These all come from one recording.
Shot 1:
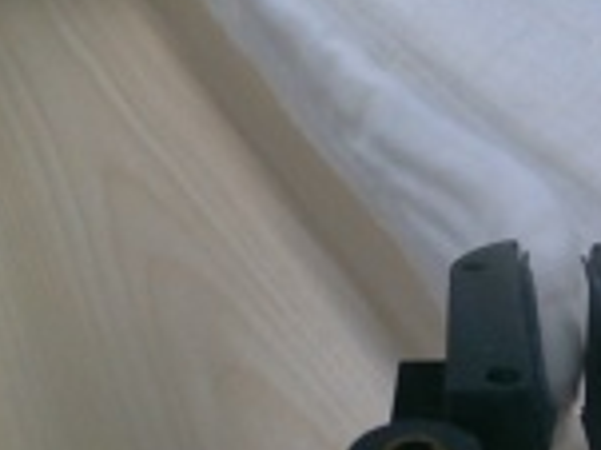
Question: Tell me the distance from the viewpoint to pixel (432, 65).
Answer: Its depth is about 23.5 centimetres.

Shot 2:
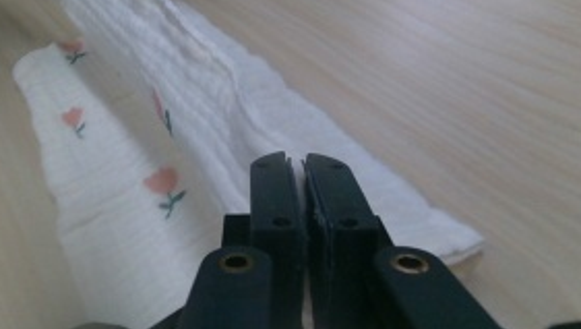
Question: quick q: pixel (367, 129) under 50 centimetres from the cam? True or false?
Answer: true

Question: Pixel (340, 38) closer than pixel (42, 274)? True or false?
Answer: false

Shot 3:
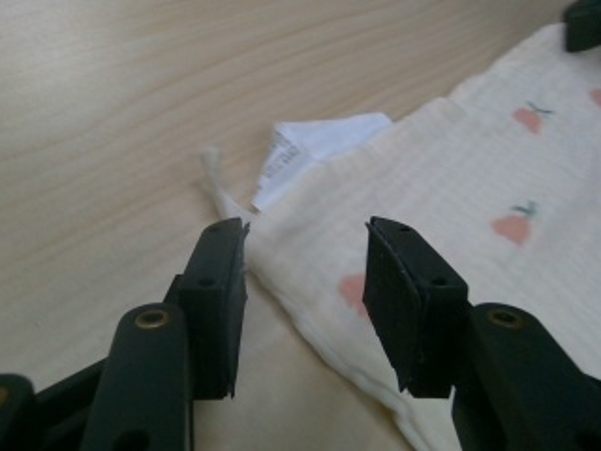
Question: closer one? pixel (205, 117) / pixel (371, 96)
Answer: Pixel (205, 117) is closest.

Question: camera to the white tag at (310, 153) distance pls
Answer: It's roughly 16.4 centimetres from the lens.

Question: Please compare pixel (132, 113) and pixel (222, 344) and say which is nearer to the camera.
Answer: That would be pixel (222, 344).

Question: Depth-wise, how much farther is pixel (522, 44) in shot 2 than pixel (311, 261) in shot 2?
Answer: Something like 17.9 centimetres.

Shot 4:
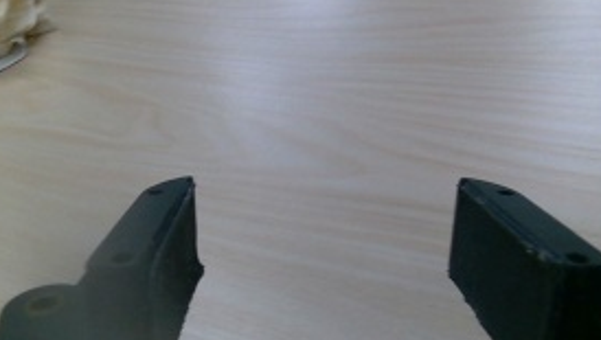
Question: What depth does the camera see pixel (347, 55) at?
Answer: 25.9 centimetres or so.

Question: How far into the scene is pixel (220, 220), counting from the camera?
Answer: Pixel (220, 220) sits about 18.8 centimetres away.

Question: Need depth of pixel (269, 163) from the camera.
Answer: I'd say 20.7 centimetres.

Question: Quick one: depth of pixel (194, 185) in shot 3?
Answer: About 14.2 centimetres from the camera.

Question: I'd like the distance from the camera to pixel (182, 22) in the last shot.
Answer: Depth: 32.1 centimetres.

